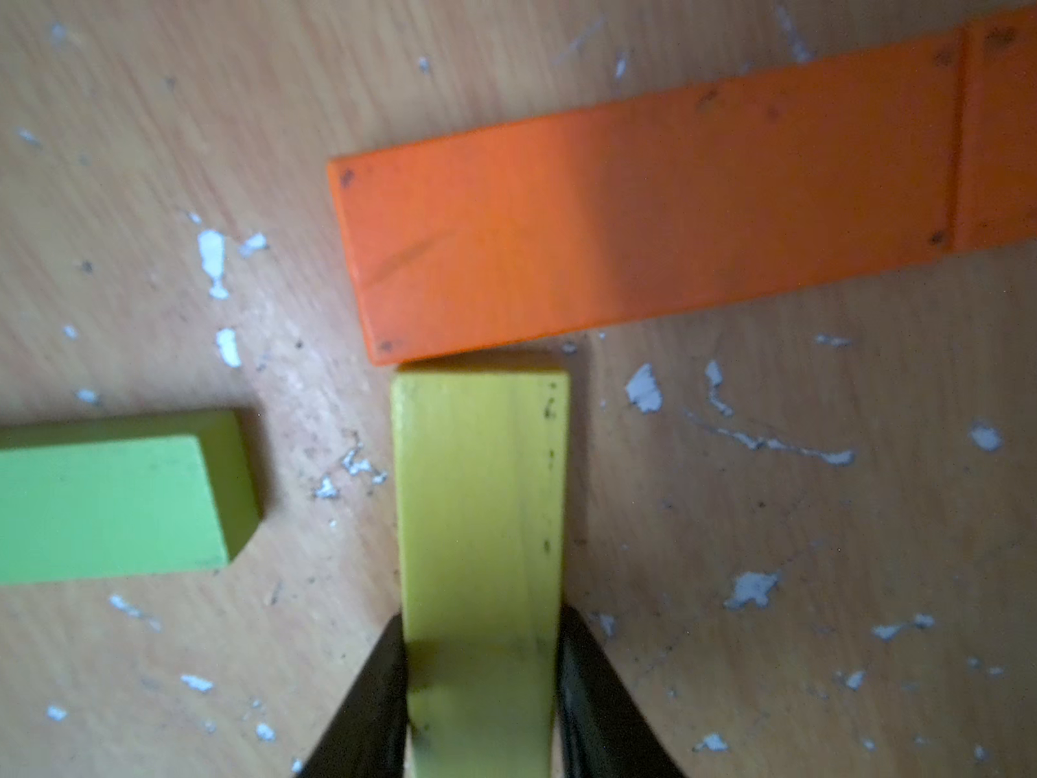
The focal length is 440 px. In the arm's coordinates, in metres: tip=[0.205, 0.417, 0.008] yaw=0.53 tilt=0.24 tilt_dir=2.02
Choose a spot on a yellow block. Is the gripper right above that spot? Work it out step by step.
Yellow block: pixel (480, 425)
Where the gripper would land: (471, 635)
Gap right in the picture ~ 0.001 m
Gap up in the picture ~ 0.048 m
Picture right, in the arm's axes = (cos(yaw), sin(yaw)) = (cos(0.53), sin(0.53)) = (0.863, 0.506)
Picture up, in the arm's axes = (-sin(yaw), cos(yaw)) = (-0.506, 0.863)
Move = gap right * picture right + gap up * picture up = 0.001 * (0.863, 0.506) + 0.048 * (-0.506, 0.863) = (-0.023, 0.042) m
Goal = tip + move = (0.205, 0.417) + (-0.023, 0.042) = (0.182, 0.459) m
Distance to move = sqrt((-0.023)**2 + 0.042**2) = 0.048 m
Lined up (within 0.02 m)? 0.048 >= 0.02, so no
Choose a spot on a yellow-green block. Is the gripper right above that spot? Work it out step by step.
Yellow-green block: pixel (117, 495)
Where the gripper would land: (471, 635)
Gap right in the picture ~ -0.063 m
Gap up in the picture ~ 0.036 m
Picture right, in the arm's axes = (cos(yaw), sin(yaw)) = (cos(0.53), sin(0.53)) = (0.863, 0.506)
Picture up, in the arm's axes = (-sin(yaw), cos(yaw)) = (-0.506, 0.863)
Move = gap right * picture right + gap up * picture up = -0.063 * (0.863, 0.506) + 0.036 * (-0.506, 0.863) = (-0.073, -0.001) m
Goal = tip + move = (0.205, 0.417) + (-0.073, -0.001) = (0.132, 0.416) m
Distance to move = sqrt((-0.073)**2 + (-0.001)**2) = 0.073 m
Lined up (within 0.02 m)? 0.073 >= 0.02, so no
